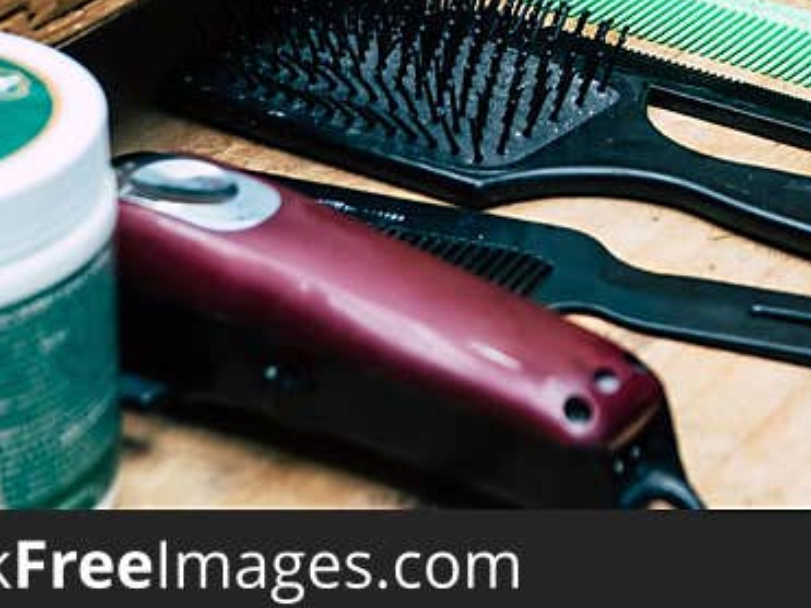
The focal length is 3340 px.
Input: Estimate the maroon hair clipper at (377, 346)'s real width, not how big it looks in the image. Answer in centimetres. A rough figure will do. Digits only.
Output: 5
Input: Not the pixel distance, the real one: how far is the white plastic jar at (25, 248) from the maroon hair clipper at (377, 346) (centimetres)? A rough figure will do. Digits only.
Output: 9
